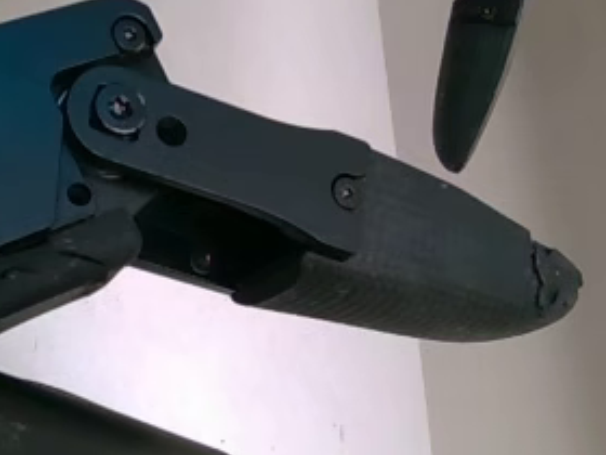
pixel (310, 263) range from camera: 95 mm
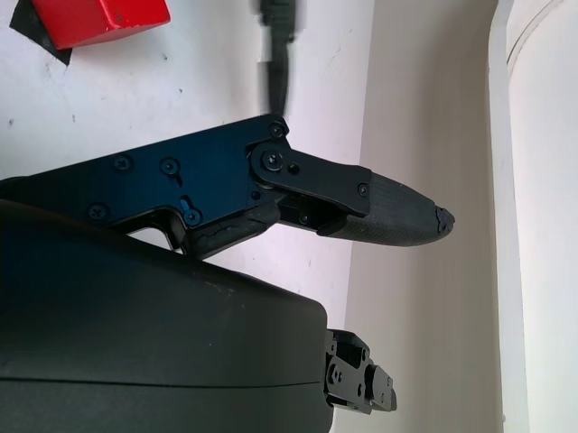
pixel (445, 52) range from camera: 832 mm
